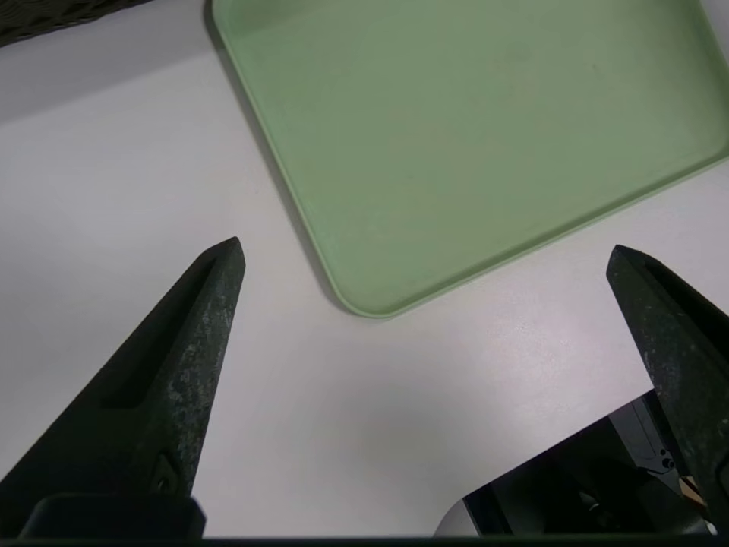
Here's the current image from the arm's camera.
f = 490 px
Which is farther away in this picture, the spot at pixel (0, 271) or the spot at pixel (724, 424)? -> the spot at pixel (0, 271)
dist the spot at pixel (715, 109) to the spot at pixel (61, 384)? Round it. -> 55 centimeters
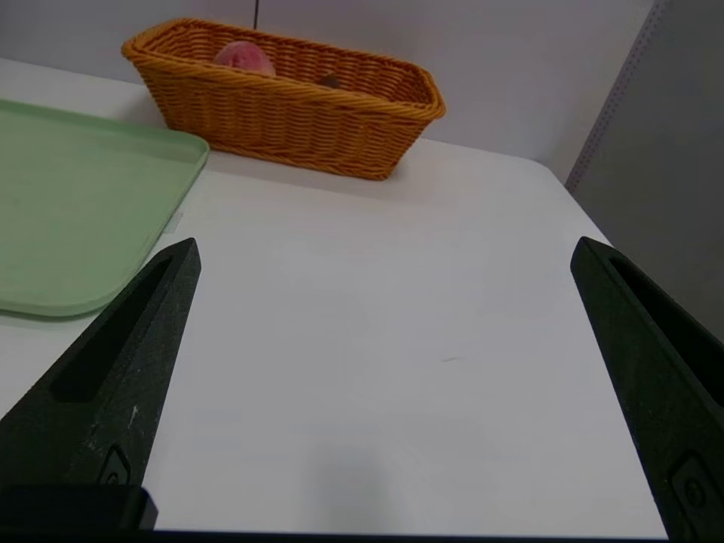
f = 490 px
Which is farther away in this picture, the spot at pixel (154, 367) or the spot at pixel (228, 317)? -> the spot at pixel (228, 317)
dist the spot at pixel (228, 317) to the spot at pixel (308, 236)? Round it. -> 11 centimeters
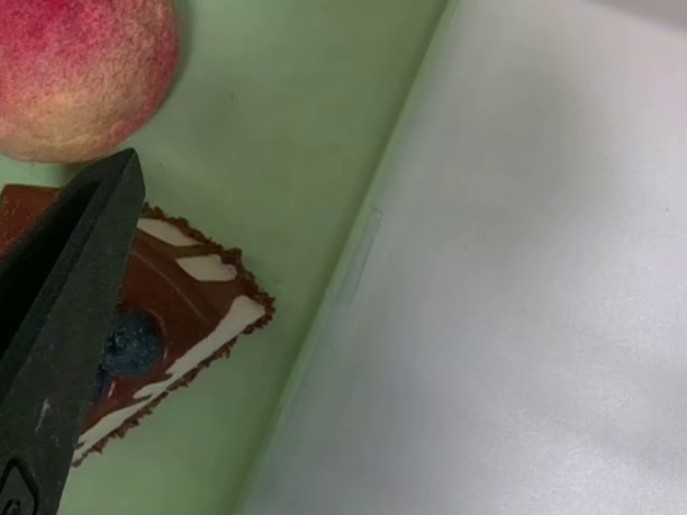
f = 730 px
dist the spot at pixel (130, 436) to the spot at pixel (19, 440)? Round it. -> 16 centimeters
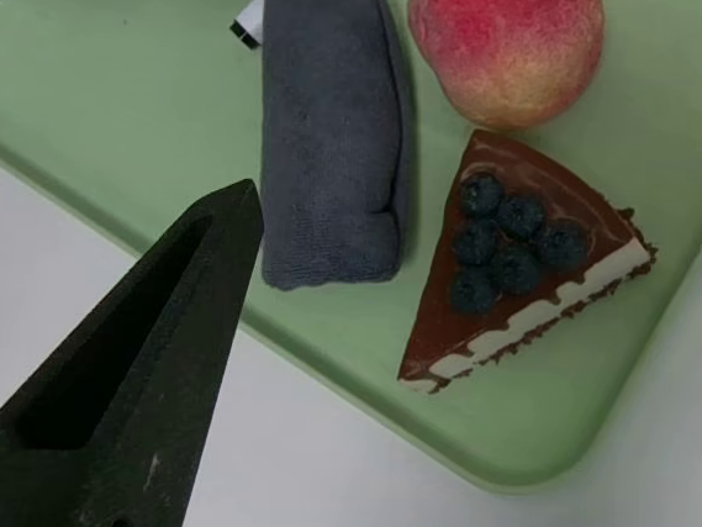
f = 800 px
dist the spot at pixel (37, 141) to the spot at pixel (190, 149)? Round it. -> 8 centimeters
